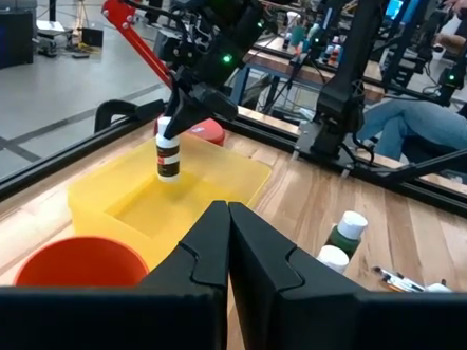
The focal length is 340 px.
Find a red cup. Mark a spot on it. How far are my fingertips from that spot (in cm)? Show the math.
Where the fingertips would meet: at (226, 224), depth ≈ 11.0 cm
Red cup: at (80, 261), depth ≈ 26.2 cm
Ahead = object depth - fingertip depth = 26.2 - 11.0 = 15.2 cm
Right of the fingertips ≈ -9.7 cm
Down from the fingertips ≈ 5.6 cm
Distance = √(ahead² + right² + down²) = √(15.2² + (-9.7)² + 5.6²) = 18.9 cm
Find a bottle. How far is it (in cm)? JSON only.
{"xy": [346, 234], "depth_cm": 40.4}
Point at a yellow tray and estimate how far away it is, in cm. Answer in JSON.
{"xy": [132, 208], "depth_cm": 48.5}
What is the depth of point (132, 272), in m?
0.258
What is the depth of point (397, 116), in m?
2.186
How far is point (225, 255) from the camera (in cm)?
7.2
